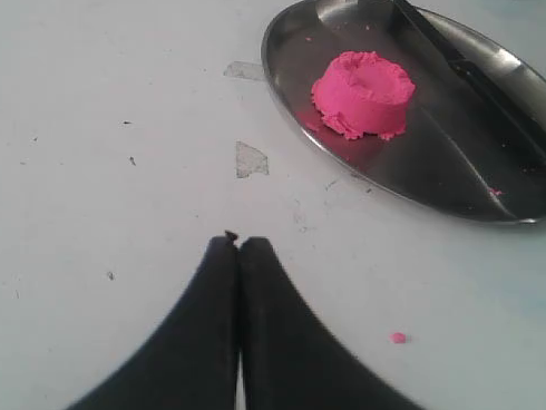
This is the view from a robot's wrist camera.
In a NumPy image array indexed as img[row, col] with row 0 at the top, is the row index of the black knife located at (475, 78) smaller than that of the pink crumb located at (396, 337)?
[A] no [B] yes
B
Which way, left or right, should you tell someone standing behind the camera and facing the same way to turn so the pink crumb located at (396, 337) is straight ahead?
[A] left [B] right
B
To slide the black knife located at (475, 78) to the horizontal centre of the photo, which way should it move, right or left?
[A] right [B] left
B
